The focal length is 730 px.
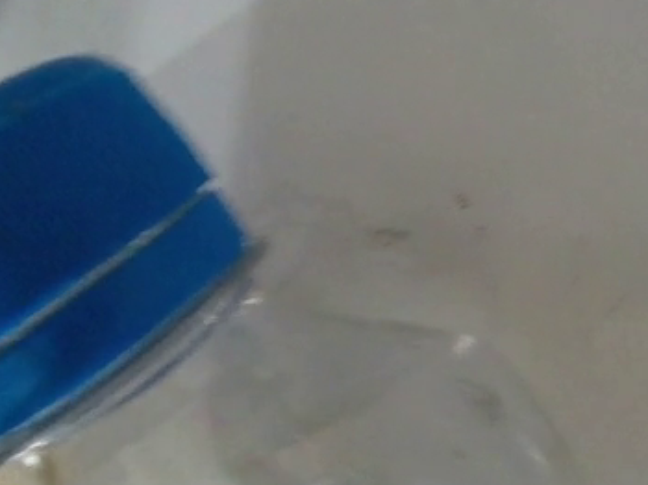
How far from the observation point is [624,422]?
0.103 m

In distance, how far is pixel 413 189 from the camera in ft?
0.311

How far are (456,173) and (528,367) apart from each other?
0.029m

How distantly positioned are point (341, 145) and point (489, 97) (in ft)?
0.066

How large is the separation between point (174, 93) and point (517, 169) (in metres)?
0.045

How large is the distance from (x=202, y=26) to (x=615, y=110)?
54 mm

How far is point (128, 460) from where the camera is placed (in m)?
0.099

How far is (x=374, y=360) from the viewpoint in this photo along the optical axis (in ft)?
0.324

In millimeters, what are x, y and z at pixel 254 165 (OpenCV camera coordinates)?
(-9, -10, 93)

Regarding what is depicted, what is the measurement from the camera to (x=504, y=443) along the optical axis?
0.102 meters

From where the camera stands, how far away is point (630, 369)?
101 mm

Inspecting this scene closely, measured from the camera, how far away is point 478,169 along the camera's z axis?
0.310 ft

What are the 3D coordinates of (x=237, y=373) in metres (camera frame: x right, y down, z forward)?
(-0.011, 0.017, 0.098)

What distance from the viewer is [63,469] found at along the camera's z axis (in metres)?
0.100

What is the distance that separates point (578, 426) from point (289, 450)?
41 mm

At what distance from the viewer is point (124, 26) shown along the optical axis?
0.089 m

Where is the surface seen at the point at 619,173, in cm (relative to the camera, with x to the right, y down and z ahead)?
(4.0, -0.9, 9.5)

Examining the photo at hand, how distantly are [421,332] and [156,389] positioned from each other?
0.118 feet
